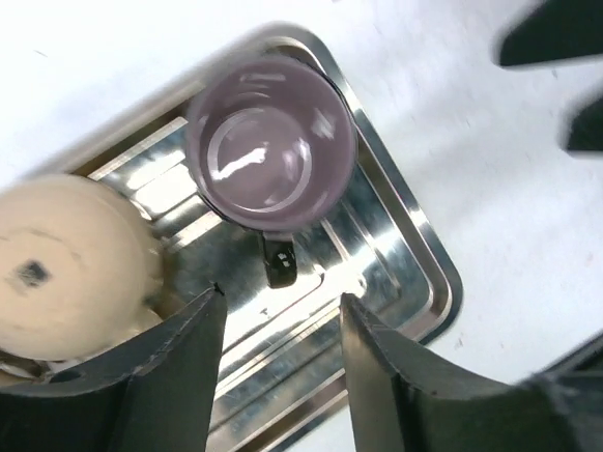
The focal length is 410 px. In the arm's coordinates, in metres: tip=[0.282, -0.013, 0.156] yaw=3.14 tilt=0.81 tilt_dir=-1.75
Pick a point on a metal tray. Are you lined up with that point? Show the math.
Metal tray: pixel (375, 249)
Where the gripper would land if it went straight down: (253, 257)
Gap right in the image ~ 0.093 m
Gap up in the image ~ 0.004 m
Image right, in the arm's axes = (cos(yaw), sin(yaw)) = (cos(3.14), sin(3.14)) = (-1.000, 0.002)
Image up, in the arm's axes = (-sin(yaw), cos(yaw)) = (-0.002, -1.000)
Move = gap right * image right + gap up * image up = 0.093 * (-1.000, 0.002) + 0.004 * (-0.002, -1.000) = (-0.093, -0.004) m
Target = tip + move = (0.282, -0.013) + (-0.093, -0.004) = (0.189, -0.017) m
Distance to move = sqrt((-0.093)**2 + (-0.004)**2) = 0.093 m
Lined up (within 0.02 m)? 0.093 >= 0.02, so no
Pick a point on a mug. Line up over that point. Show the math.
Mug: pixel (64, 259)
Where the gripper would land if it went straight down: (253, 257)
Gap right in the image ~ -0.094 m
Gap up in the image ~ 0.009 m
Image right, in the arm's axes = (cos(yaw), sin(yaw)) = (cos(3.14), sin(3.14)) = (-1.000, 0.002)
Image up, in the arm's axes = (-sin(yaw), cos(yaw)) = (-0.002, -1.000)
Move = gap right * image right + gap up * image up = -0.094 * (-1.000, 0.002) + 0.009 * (-0.002, -1.000) = (0.094, -0.009) m
Target = tip + move = (0.282, -0.013) + (0.094, -0.009) = (0.376, -0.022) m
Distance to move = sqrt(0.094**2 + (-0.009)**2) = 0.094 m
Lined up already (within 0.02 m)? 0.094 >= 0.02, so no
